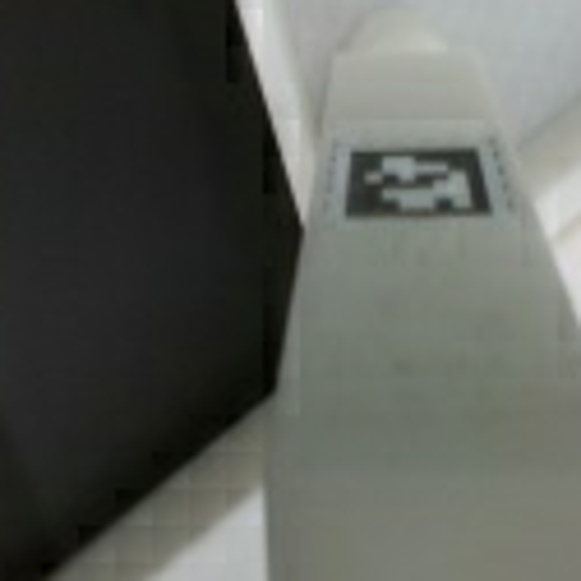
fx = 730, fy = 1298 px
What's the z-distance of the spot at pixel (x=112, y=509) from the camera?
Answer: I'd estimate 8.5 inches.
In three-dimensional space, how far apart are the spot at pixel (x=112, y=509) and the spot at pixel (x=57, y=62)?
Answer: I'd say 2.8 inches.
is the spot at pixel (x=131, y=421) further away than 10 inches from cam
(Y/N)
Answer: N
